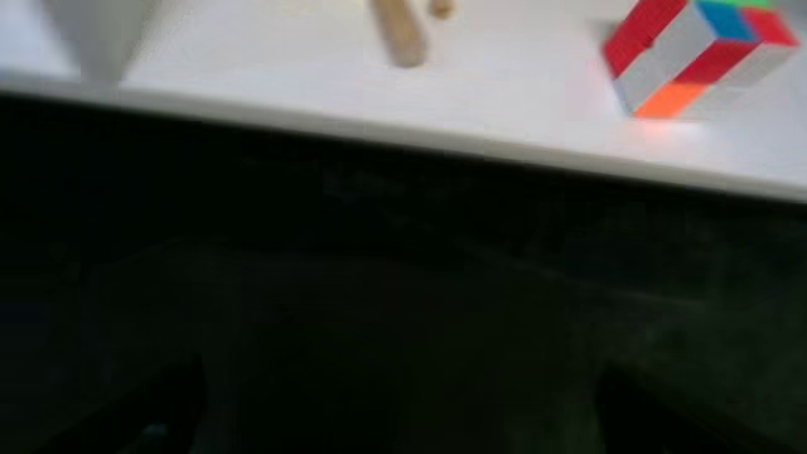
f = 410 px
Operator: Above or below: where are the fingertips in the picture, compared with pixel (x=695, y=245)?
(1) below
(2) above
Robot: 1
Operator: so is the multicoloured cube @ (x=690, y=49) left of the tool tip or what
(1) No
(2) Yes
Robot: 1
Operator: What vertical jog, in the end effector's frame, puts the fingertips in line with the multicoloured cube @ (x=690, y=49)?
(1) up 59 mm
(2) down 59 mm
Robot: 1
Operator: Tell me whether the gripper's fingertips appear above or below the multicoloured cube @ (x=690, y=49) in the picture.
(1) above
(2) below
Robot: 2
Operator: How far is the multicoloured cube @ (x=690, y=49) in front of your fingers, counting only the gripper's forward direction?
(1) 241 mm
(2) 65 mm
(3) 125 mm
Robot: 3
